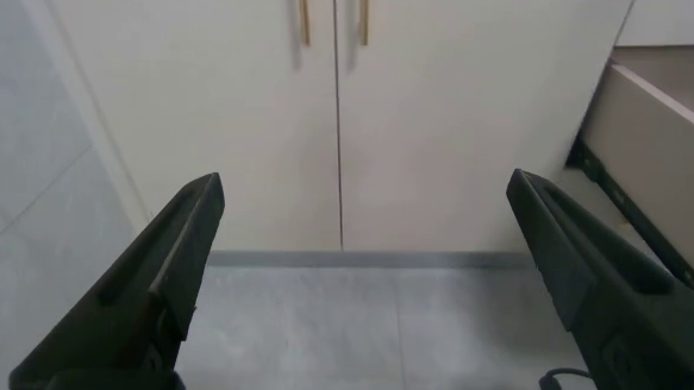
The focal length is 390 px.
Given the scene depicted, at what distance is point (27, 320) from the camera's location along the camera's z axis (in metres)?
0.560

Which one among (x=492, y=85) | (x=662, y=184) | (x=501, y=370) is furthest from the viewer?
(x=501, y=370)

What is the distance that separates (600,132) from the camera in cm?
65.0

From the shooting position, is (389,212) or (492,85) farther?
(389,212)

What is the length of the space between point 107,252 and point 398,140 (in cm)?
60.0

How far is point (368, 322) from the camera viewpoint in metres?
0.880

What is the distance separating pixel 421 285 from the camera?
0.964 meters

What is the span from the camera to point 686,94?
25.74 inches

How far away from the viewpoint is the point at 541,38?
1.904ft

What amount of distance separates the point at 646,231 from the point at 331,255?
2.126 feet

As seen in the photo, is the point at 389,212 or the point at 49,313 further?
the point at 389,212

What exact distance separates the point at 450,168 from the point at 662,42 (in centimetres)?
36.0

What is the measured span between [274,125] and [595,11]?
51.5cm

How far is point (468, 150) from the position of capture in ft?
2.321

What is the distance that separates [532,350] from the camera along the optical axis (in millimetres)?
815

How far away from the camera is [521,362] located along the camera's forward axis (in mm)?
794

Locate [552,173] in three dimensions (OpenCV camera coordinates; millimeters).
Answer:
(386, -41, 734)

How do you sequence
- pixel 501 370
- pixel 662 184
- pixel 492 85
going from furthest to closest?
pixel 501 370
pixel 492 85
pixel 662 184

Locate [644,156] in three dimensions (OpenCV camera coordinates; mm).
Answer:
(416, -54, 547)

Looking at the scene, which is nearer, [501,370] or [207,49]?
[207,49]

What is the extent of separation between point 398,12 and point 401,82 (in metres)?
0.107

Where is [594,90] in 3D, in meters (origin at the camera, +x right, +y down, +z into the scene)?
(0.402, -0.169, 0.636)

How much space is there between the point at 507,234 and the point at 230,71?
644mm
